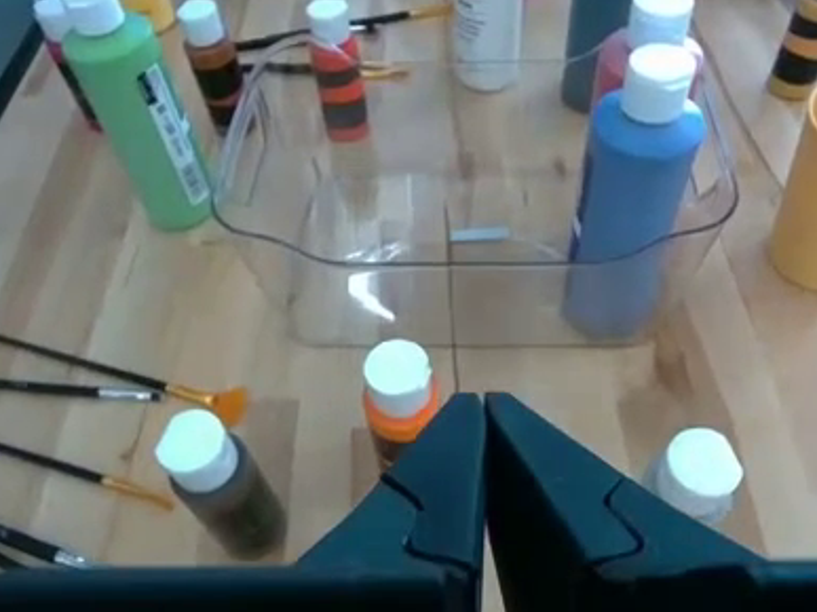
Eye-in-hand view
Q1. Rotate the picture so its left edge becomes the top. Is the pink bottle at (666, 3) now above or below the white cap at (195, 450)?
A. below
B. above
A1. A

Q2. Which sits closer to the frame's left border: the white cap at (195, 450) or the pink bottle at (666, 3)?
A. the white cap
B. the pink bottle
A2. A

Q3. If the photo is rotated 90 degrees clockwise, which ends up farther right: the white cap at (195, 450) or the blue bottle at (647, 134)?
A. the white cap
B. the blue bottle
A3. B

